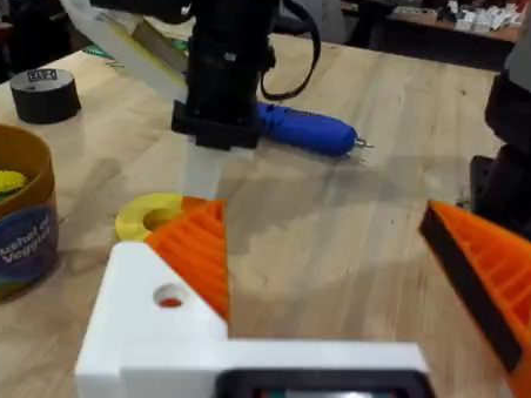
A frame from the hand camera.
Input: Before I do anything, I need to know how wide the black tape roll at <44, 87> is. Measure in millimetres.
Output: Maybe 81 millimetres.
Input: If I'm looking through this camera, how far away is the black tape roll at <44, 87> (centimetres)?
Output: I'd say 58.3 centimetres.
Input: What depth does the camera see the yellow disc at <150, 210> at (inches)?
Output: About 16.7 inches from the camera.
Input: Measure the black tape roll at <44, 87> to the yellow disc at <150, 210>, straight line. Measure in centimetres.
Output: ~28.4 centimetres
